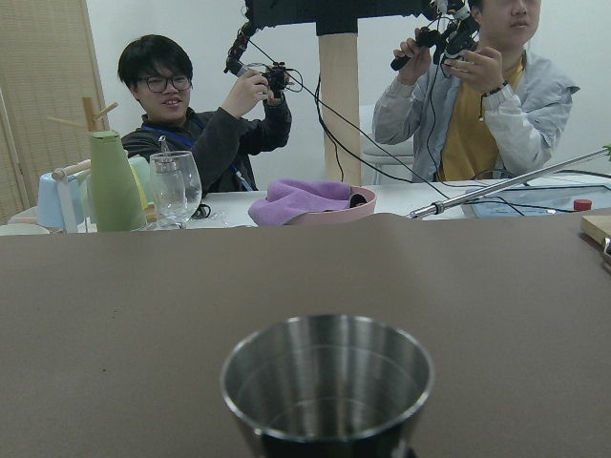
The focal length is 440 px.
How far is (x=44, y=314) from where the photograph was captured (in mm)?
392

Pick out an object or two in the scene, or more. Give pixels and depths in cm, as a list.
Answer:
- jigger [326, 377]: 21.9 cm

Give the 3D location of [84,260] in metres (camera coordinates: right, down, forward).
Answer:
(-0.258, 0.034, 0.517)

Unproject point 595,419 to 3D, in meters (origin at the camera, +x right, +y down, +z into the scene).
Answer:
(0.152, 0.099, 0.233)

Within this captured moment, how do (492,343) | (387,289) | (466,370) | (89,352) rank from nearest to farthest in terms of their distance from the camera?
(466,370), (492,343), (89,352), (387,289)

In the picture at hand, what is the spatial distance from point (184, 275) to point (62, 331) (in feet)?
0.415

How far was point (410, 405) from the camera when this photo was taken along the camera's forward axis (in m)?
0.211

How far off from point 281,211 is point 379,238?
20.1cm

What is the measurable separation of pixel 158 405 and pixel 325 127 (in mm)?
946

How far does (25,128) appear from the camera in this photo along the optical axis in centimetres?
168.2

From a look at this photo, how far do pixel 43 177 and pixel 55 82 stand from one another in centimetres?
125.9

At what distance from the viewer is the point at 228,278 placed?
441 millimetres

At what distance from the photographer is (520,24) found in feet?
3.459

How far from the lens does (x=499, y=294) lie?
371 mm

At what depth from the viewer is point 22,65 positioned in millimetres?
1642

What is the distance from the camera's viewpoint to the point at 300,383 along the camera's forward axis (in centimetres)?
21.7

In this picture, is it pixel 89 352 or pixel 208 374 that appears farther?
pixel 89 352

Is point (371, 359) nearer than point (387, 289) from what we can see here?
Yes
